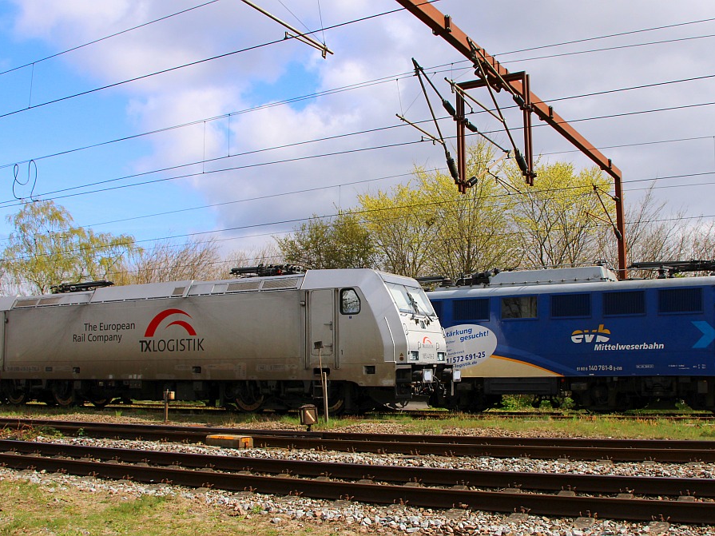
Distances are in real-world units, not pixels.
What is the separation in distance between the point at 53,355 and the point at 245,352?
23.8ft

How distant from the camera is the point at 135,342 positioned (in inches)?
768

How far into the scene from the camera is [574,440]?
11142mm

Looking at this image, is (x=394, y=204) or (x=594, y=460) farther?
(x=394, y=204)

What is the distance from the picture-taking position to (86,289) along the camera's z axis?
22556 millimetres

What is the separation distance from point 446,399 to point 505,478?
11.0 metres

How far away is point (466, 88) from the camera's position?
44.7 ft

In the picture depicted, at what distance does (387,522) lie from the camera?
7.09m

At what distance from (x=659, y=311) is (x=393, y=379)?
6.61m

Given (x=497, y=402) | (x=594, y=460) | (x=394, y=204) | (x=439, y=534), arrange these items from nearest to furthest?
1. (x=439, y=534)
2. (x=594, y=460)
3. (x=497, y=402)
4. (x=394, y=204)

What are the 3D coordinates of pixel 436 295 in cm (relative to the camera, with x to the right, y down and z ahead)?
(221, 76, 1977)

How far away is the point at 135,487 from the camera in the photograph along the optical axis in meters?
9.28

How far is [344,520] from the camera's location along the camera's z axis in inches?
286

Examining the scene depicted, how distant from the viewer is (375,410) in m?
18.8

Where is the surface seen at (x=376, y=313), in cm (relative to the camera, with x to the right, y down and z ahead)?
(43, 101, 1584)

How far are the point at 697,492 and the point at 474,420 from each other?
8197mm

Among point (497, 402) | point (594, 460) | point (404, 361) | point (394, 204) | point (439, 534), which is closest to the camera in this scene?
point (439, 534)

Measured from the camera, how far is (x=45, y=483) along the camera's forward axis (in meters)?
9.66

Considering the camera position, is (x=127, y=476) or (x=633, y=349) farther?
(x=633, y=349)

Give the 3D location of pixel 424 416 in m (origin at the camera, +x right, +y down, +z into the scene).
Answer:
(1.68, 3.70, 17.68)

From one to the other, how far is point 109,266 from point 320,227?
13445mm

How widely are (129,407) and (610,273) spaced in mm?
14362

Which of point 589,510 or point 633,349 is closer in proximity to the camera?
point 589,510
